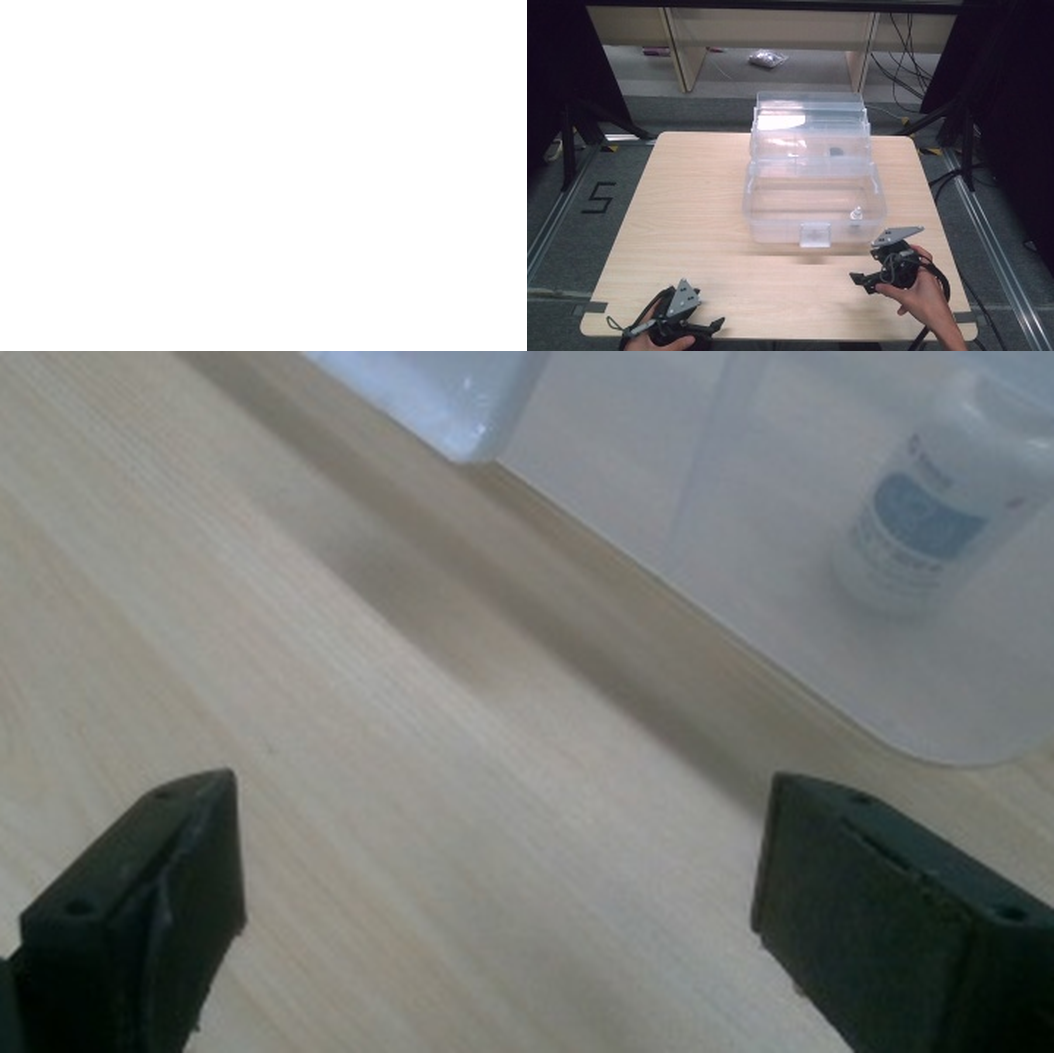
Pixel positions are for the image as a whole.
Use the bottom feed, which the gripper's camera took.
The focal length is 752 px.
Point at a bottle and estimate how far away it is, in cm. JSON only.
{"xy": [959, 494], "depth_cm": 14.7}
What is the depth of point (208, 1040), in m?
0.163
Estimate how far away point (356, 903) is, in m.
0.171
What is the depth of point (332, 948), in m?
0.168
